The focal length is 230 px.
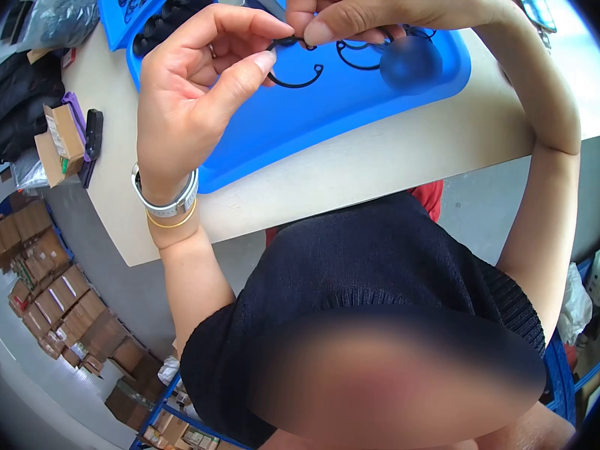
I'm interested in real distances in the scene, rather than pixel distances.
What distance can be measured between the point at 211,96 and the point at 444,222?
115.9cm

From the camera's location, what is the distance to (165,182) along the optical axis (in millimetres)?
129

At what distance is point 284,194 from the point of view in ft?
0.978

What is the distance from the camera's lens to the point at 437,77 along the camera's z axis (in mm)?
162

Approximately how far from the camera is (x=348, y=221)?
0.868 ft

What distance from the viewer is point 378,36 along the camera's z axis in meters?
0.092

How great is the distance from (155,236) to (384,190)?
305 mm

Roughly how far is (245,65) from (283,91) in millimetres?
124

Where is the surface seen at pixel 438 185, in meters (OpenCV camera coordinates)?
(0.274, -0.075, 0.389)

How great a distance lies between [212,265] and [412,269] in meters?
0.241

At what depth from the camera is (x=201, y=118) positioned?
9.9 cm

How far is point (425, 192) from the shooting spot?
39.4cm

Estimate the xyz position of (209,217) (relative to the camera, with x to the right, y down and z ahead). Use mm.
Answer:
(-145, -12, 351)

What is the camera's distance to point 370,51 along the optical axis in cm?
18.1

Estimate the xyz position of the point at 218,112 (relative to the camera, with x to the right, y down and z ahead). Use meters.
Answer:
(-0.040, -0.056, 0.100)

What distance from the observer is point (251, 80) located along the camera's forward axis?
0.099 metres
